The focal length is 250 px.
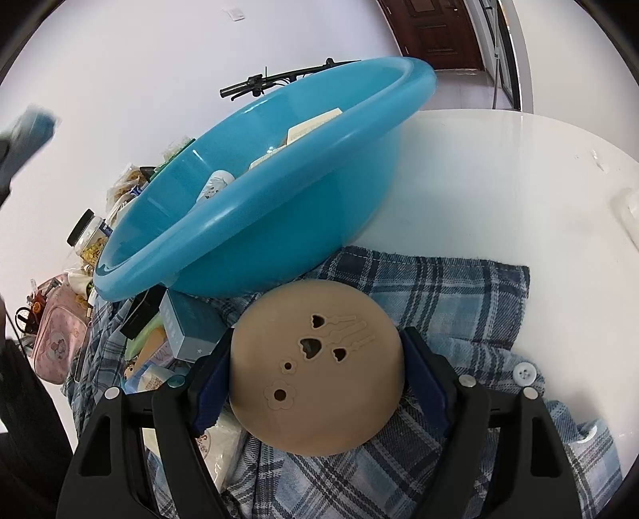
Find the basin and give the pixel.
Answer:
(256,224)

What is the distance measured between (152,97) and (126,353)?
881 mm

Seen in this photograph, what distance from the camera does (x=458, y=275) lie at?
0.122 metres

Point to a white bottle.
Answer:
(214, 186)

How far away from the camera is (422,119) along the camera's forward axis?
24.3cm

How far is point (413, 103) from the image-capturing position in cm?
7.8

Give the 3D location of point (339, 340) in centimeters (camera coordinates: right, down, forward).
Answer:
(0.9, 3.0, 9.8)

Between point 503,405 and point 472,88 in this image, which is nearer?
point 503,405

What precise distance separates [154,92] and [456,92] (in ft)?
9.034

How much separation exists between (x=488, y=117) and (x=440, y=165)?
13.1cm

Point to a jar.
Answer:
(86, 236)

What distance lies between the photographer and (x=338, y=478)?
8.5 centimetres

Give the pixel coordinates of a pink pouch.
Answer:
(56, 339)

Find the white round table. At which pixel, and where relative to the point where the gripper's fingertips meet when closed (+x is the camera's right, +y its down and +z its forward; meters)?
[519, 180], offset (0.159, -0.105, 0.008)

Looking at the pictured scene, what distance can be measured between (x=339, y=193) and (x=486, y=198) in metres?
0.116

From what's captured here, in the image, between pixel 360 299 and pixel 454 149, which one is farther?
pixel 454 149

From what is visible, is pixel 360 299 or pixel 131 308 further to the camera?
pixel 131 308

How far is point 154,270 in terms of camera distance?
7.7 cm

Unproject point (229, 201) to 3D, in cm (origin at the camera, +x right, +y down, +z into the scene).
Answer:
(-2.7, -2.0, 6.9)

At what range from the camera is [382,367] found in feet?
0.309

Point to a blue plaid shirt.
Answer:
(439, 292)

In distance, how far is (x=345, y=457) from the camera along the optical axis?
90 mm

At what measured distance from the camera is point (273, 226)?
0.361 ft
